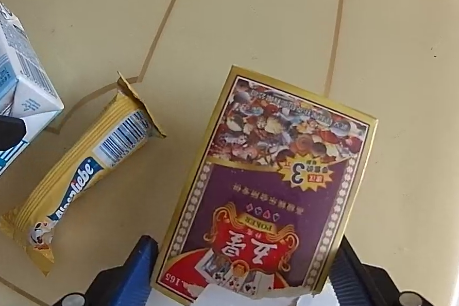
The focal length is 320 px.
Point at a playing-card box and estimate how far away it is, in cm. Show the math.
Pixel: (271, 192)
Edge pixels: (233, 292), (308, 97)
Span in the image = √((308 - 233)² + (292 - 97)²) = 209 px
Real span ≈ 7.2 cm
Distance = focal length × real span / span in the image = 320 × 7.2 / 209 = 11.0 cm
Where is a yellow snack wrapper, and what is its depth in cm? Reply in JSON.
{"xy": [86, 171], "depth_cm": 12.9}
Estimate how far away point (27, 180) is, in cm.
15.4
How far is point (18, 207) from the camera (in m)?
0.125
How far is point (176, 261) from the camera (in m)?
0.103
